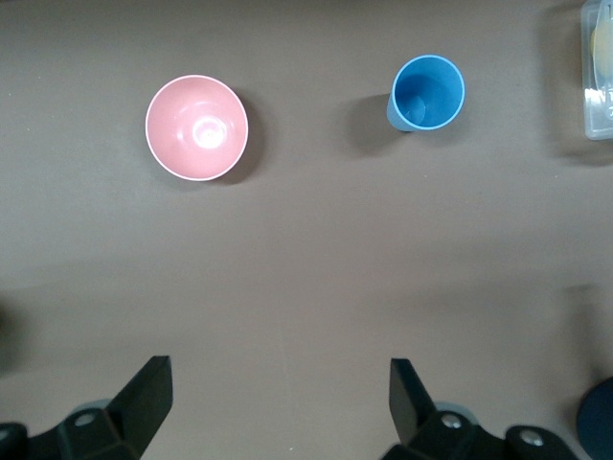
### Is distance camera to the spot at pixel (103, 292) smaller than 100cm?
yes

### Distance, the spot at pixel (103, 292) to the spot at pixel (372, 171), in centimeters?
It comes to 44.3cm.

### The spot at pixel (109, 170) — depth, in centimeters?
The spot at pixel (109, 170) sits about 54.2cm away.

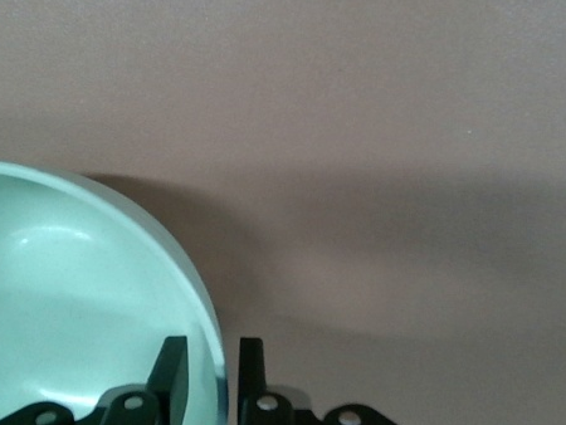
### Is distance camera to the spot at pixel (245, 157) smaller than 10cm?
no

### Distance, the spot at pixel (282, 379) to the spot at pixel (263, 419), in centimeters?
It comes to 9.0cm.

### The spot at pixel (263, 419) — depth, in centimeters?
The spot at pixel (263, 419) sits about 11.3cm away.

